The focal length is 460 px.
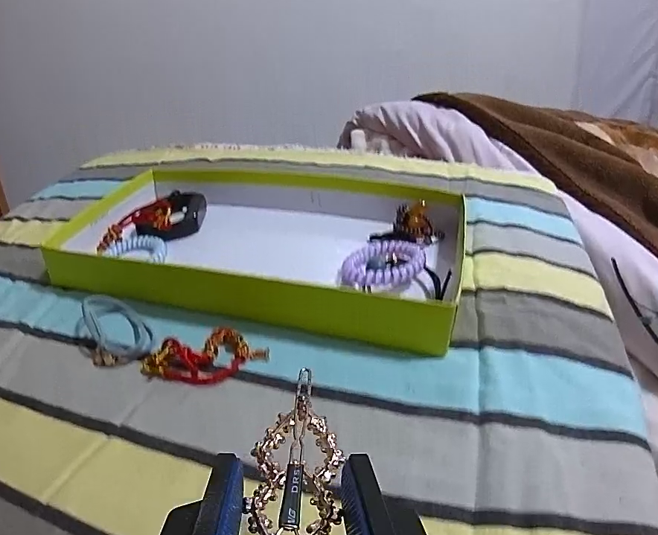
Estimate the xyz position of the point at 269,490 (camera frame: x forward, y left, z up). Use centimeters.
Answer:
(11.4, 1.6, -6.1)

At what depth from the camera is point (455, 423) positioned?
0.194 meters

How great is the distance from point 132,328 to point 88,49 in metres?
1.244

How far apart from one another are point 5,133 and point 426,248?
4.602ft

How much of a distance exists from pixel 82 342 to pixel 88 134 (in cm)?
123.9

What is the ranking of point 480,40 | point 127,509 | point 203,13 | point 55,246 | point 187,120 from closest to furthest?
1. point 127,509
2. point 55,246
3. point 203,13
4. point 187,120
5. point 480,40

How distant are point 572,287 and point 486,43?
1.471m

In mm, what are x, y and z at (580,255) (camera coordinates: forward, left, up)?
(331, -202, 18)

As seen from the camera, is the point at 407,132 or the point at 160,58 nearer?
the point at 407,132

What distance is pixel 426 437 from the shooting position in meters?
0.188

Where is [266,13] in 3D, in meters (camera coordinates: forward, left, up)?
(1.214, 0.165, 0.770)

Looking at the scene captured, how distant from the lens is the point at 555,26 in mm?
1455

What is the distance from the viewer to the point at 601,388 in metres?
0.208

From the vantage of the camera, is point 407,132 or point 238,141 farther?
point 238,141

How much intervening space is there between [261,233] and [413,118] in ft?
1.517

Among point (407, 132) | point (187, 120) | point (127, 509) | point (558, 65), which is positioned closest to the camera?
point (127, 509)

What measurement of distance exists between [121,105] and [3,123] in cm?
39.4

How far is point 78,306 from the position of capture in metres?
0.274

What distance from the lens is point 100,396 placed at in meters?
0.206

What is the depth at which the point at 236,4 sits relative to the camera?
117.7 cm

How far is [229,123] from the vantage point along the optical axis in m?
1.356

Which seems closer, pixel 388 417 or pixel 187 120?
pixel 388 417

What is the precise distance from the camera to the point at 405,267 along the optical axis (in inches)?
10.64
